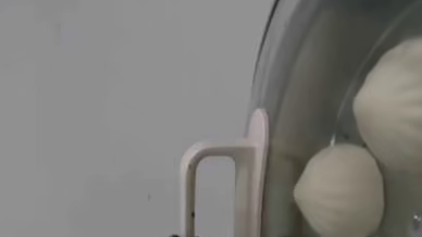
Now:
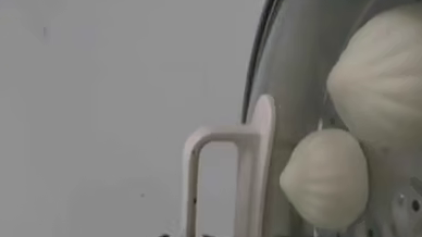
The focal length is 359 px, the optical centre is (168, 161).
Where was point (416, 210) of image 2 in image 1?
out of view
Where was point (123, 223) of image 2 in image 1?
[127, 223]
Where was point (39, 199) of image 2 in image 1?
[44, 197]
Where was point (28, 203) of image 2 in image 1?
[33, 201]
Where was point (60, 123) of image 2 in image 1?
[68, 122]
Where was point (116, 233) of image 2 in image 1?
[120, 233]
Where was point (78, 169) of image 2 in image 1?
[85, 168]
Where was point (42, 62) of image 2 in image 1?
[53, 60]
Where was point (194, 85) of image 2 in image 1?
[204, 89]
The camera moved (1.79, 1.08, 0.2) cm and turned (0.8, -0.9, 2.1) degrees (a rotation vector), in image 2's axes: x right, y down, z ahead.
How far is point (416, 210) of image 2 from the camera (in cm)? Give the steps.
In image 1: out of view, so can't triangulate
Depth by eye ≈ 20.4 cm
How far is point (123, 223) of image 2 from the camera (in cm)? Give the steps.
In image 1: (127, 223)
Lens distortion: small
Without the rotation = (127, 223) rotated by (-0.8, 0.9, -2.1) degrees = (135, 229)
Shift in x = 135 - 123 = 12 px
Pixels from centre = 135 - 168 = -33 px
Depth = (focal length * move right - pixels from centre * move ahead) / shift = (359 * 1.79 - (-33) * 0.2) / 12 = (642.61 - (-6.6)) / 12 = 649.21 / 12 = 54.1 cm
